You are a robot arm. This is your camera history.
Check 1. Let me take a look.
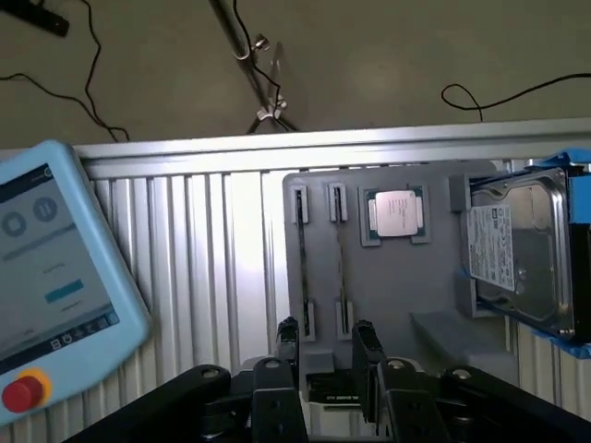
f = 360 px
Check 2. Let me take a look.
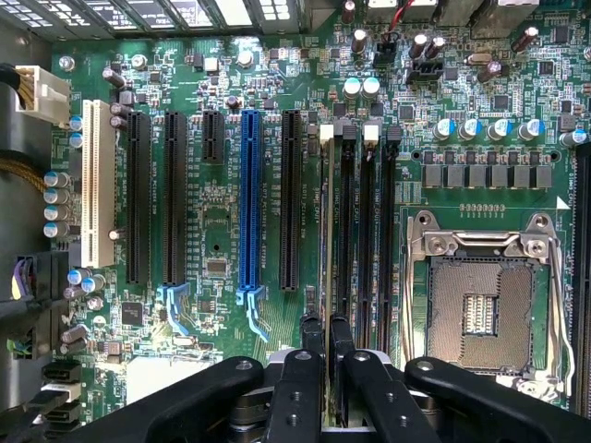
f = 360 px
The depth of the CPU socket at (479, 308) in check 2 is 0.180 m.
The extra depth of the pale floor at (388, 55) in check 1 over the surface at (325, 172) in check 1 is 0.845 m.
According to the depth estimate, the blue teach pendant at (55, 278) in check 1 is 0.341 m from the camera.
